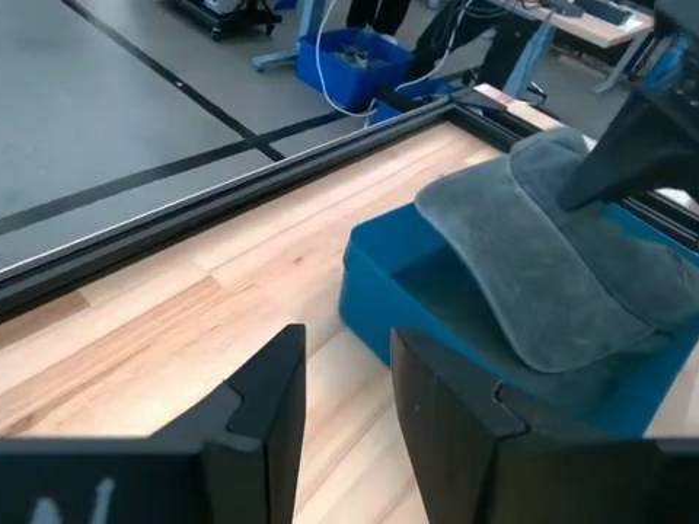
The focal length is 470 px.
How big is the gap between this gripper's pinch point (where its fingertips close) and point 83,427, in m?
0.193

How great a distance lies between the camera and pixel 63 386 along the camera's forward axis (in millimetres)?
240

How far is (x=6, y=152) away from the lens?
1613 mm

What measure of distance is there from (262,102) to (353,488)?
2.358 m

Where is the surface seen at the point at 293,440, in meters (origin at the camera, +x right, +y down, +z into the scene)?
(-0.010, 0.031, 0.082)

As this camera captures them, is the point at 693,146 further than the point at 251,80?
No

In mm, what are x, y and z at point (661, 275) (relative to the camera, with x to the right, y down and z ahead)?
(202, 9, 322)

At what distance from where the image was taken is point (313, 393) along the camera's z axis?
0.282 m

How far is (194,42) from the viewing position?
265.7 centimetres

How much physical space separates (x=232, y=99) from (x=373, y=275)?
7.430ft

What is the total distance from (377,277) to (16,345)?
0.207 m

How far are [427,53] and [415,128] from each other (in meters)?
2.091

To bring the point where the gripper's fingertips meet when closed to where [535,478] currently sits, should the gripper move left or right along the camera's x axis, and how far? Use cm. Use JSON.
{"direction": "right", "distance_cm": 1.9}

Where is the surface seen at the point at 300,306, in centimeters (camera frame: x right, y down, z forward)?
(-3.5, 3.1, 32.8)

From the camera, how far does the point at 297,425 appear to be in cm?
8.6

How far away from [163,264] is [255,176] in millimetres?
113

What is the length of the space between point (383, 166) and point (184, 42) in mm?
2615

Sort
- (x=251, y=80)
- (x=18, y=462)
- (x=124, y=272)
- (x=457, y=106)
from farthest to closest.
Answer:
(x=251, y=80), (x=457, y=106), (x=124, y=272), (x=18, y=462)

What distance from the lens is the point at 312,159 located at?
436 mm

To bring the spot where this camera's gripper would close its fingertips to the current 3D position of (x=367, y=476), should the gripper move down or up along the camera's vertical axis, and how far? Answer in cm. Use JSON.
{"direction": "down", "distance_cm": 9.7}

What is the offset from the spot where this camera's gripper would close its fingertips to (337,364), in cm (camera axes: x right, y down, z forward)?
(-0.9, 4.6, 19.3)

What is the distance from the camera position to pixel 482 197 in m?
0.312

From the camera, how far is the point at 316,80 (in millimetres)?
2585

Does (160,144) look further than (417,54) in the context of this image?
No

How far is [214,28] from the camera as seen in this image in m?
2.706

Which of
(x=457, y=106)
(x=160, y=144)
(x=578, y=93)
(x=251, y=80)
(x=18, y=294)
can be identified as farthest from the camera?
(x=578, y=93)

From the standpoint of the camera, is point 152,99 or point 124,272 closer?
point 124,272
